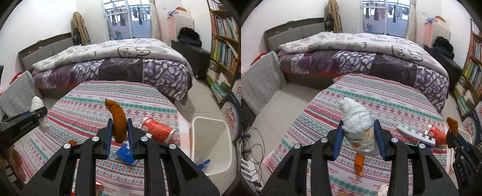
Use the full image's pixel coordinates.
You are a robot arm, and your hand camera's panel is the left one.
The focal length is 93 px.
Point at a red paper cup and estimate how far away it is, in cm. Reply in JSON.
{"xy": [156, 129], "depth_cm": 21.6}
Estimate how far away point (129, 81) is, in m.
0.51
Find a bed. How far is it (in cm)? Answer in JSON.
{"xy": [113, 63], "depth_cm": 52.8}
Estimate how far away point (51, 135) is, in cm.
27.8
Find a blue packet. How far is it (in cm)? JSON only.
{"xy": [125, 153], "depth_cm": 20.8}
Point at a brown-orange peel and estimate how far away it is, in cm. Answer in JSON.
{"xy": [118, 118], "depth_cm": 10.8}
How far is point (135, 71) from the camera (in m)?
0.49
